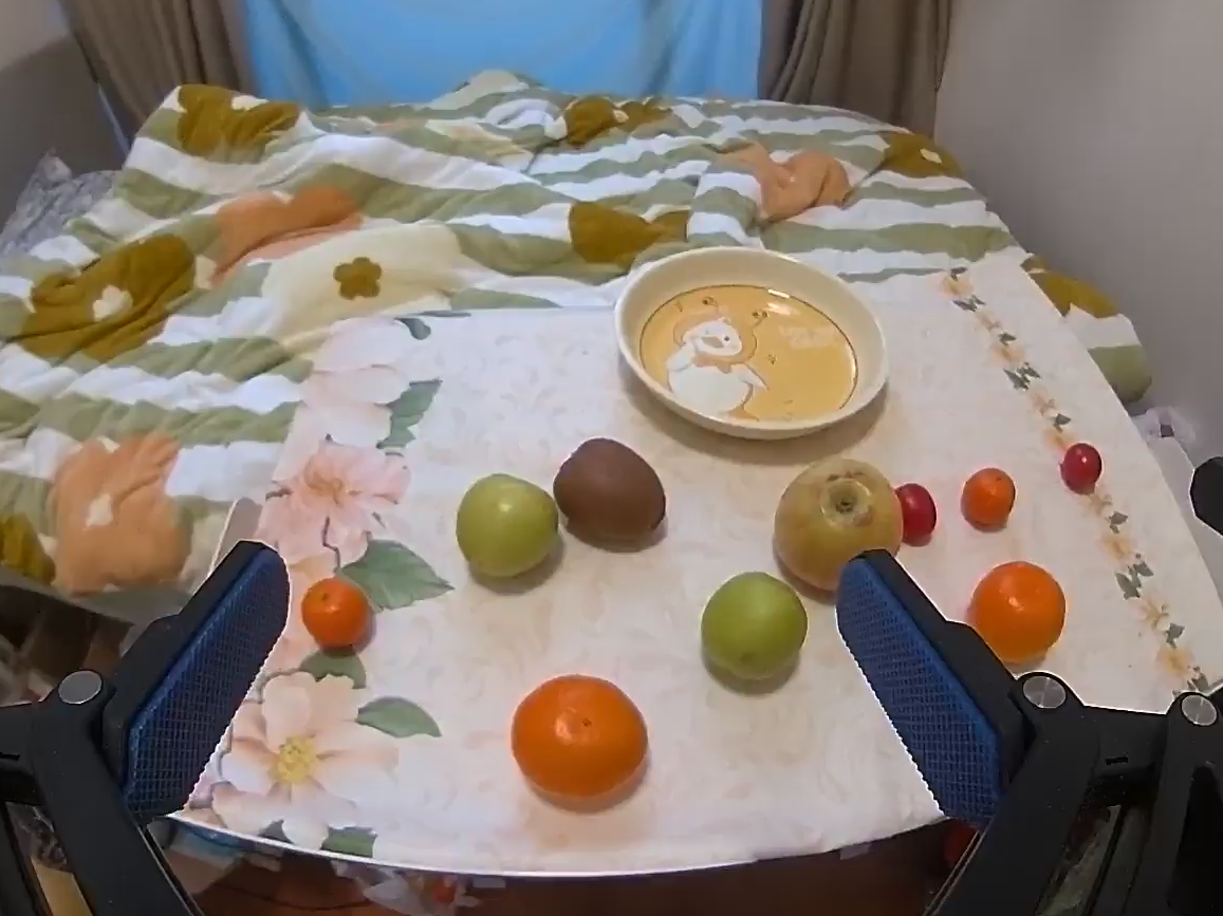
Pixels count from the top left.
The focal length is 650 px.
Q: What's the actual width across the kiwi @ (x=608, y=491)?
A: about 6.3 centimeters
Q: Nearer to camera: the large orange @ (x=578, y=734), or the kiwi @ (x=608, y=491)?
A: the large orange
